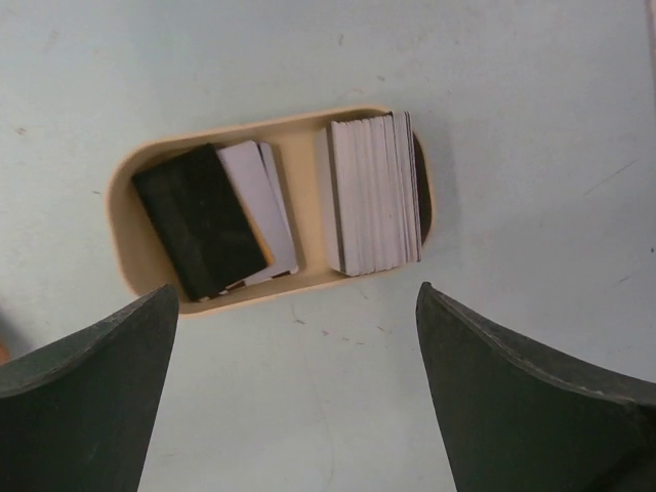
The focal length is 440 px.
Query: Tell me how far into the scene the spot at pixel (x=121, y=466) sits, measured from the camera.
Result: Around 9.8 cm
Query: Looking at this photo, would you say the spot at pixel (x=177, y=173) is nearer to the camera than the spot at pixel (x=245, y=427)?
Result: Yes
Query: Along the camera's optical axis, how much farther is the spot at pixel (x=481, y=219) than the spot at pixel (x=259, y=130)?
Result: Around 7.1 cm
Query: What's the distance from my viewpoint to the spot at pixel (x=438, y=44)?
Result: Around 31.5 cm
